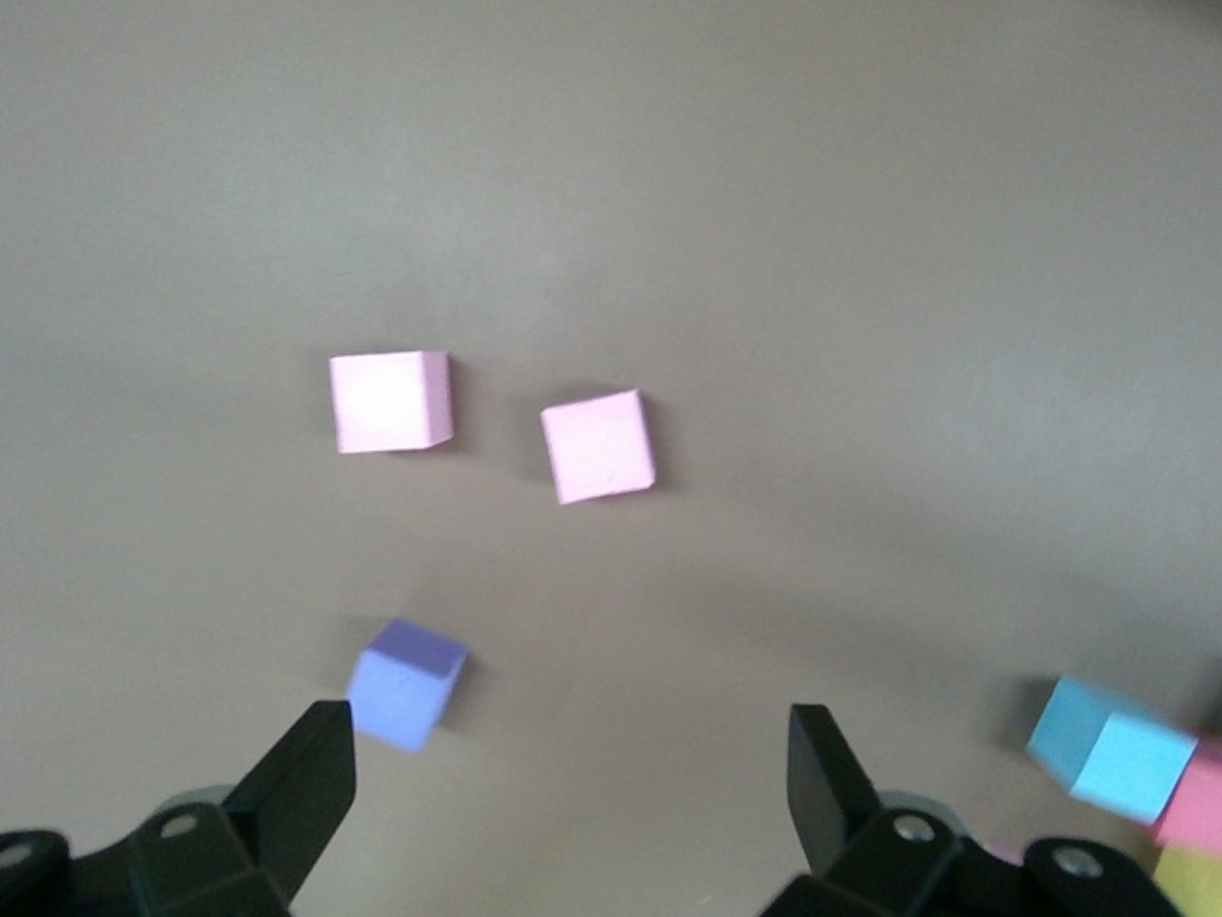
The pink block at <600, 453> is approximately 2.5 in in width.
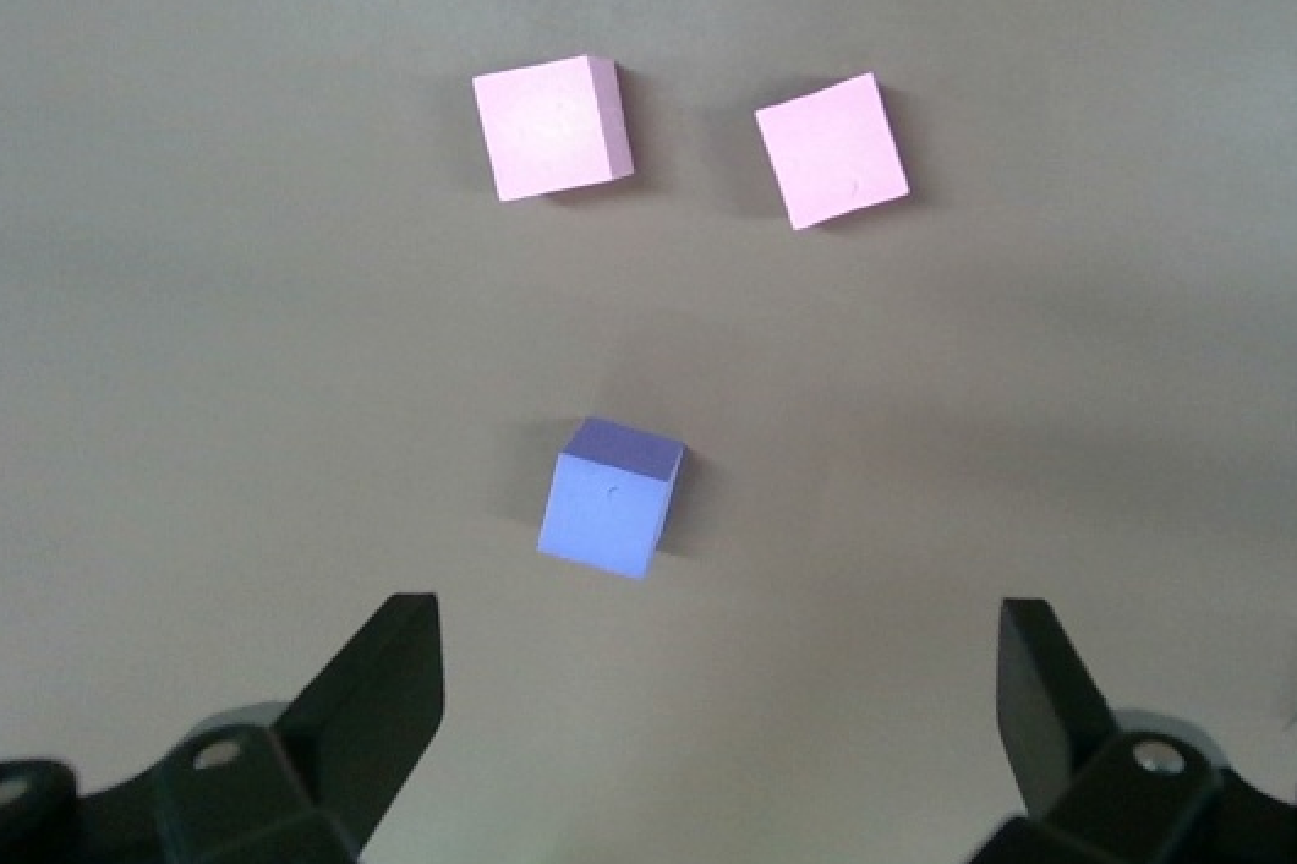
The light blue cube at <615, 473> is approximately 2.4 in in width.
